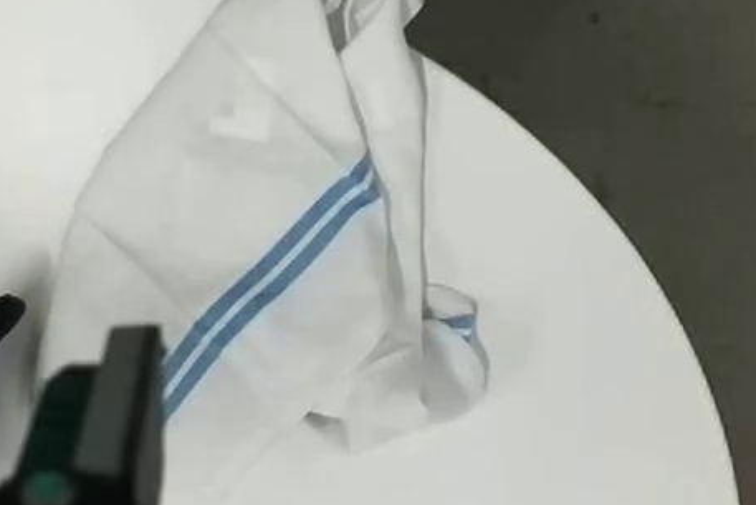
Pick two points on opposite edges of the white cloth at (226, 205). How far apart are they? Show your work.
Real size: about 23.2 cm
Endpoints: (67, 234), (423, 171)
Size in pixels = sqrt((423 - 67)^2 + (234 - 171)^2) = 362 px
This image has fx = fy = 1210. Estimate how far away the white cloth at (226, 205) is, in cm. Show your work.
Distance from the camera = focal length * real size / size in pixels = 1210 * 23.2 / 362 = 77.5 cm
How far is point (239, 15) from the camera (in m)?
0.740
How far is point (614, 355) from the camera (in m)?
0.788
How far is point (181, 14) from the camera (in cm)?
76.6
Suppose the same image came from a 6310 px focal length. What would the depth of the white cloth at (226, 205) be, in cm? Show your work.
Distance from the camera = focal length * real size / size in pixels = 6310 * 23.2 / 362 = 404.4 cm
